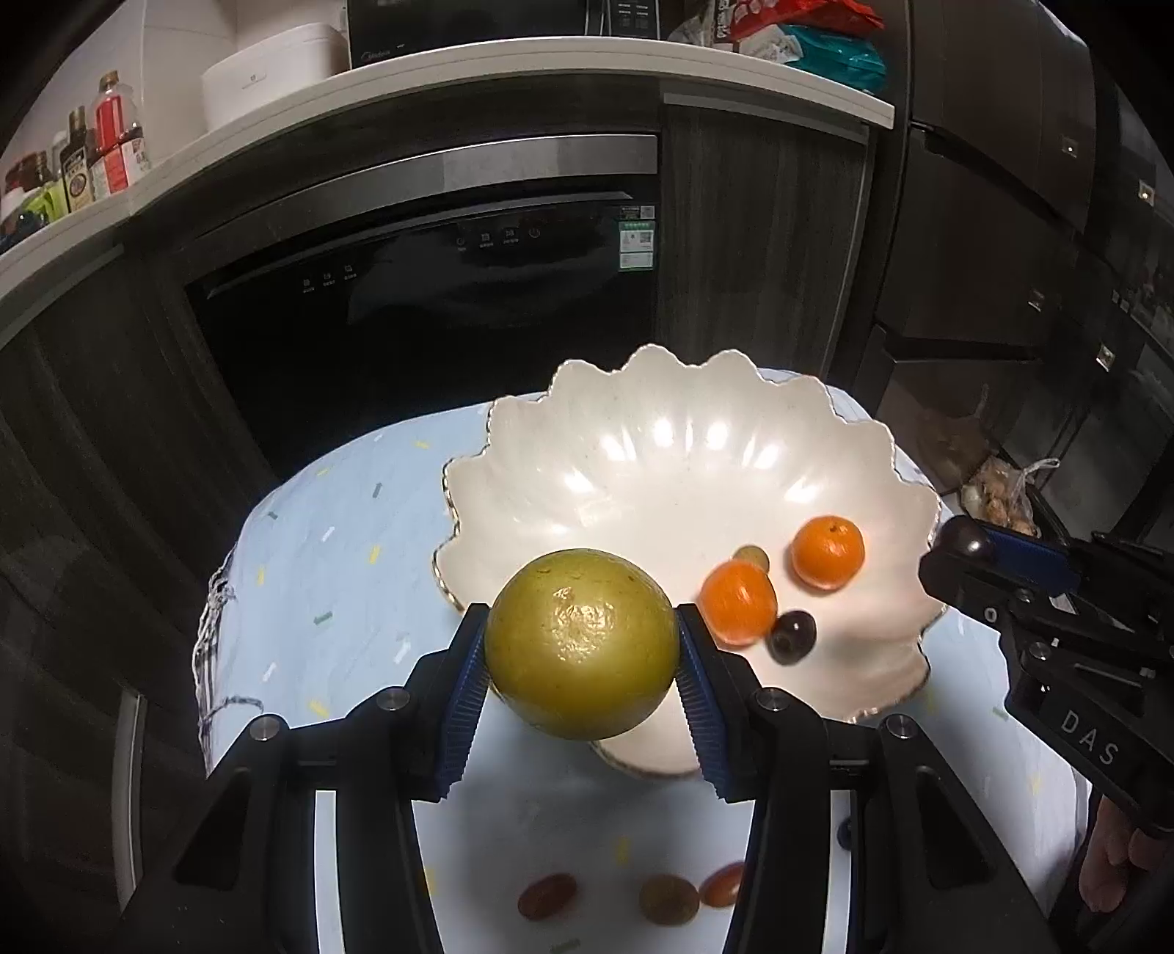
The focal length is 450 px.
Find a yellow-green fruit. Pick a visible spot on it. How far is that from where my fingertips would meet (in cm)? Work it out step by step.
Where the fingertips would meet: pixel (580, 617), depth: about 13.1 cm
Yellow-green fruit: pixel (580, 634), depth: about 8.6 cm
Ahead = object depth - fingertip depth = 8.6 - 13.1 = -4.5 cm
Right of the fingertips: about 0.0 cm
Down from the fingertips: about -0.8 cm
Distance = sqrt(ahead^2 + right^2 + down^2) = sqrt((-4.5)^2 + 0.0^2 + (-0.8)^2) = 4.6 cm
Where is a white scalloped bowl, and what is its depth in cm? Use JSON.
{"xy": [658, 461], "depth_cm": 31.8}
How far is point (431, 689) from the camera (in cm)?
7.7
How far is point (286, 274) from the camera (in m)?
0.388
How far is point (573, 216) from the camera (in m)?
0.434
